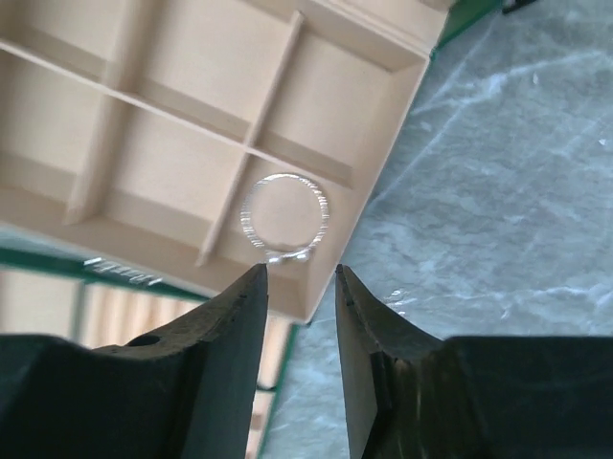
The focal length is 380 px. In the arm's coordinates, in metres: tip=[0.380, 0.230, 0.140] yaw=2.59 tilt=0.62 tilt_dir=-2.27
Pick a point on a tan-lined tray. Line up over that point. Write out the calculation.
Tan-lined tray: pixel (139, 74)
Spot straight below the gripper: (291, 210)
Gap right in the picture ~ -0.091 m
Gap up in the picture ~ 0.089 m
Picture right, in the arm's axes = (cos(yaw), sin(yaw)) = (cos(2.59), sin(2.59)) = (-0.852, 0.524)
Picture up, in the arm's axes = (-sin(yaw), cos(yaw)) = (-0.524, -0.852)
Move = gap right * picture right + gap up * picture up = -0.091 * (-0.852, 0.524) + 0.089 * (-0.524, -0.852) = (0.031, -0.124) m
Goal = tip + move = (0.380, 0.230) + (0.031, -0.124) = (0.411, 0.106) m
Distance to move = sqrt(0.031**2 + (-0.124)**2) = 0.128 m
Lined up before the move (within 0.02 m)? 0.128 >= 0.02, so no
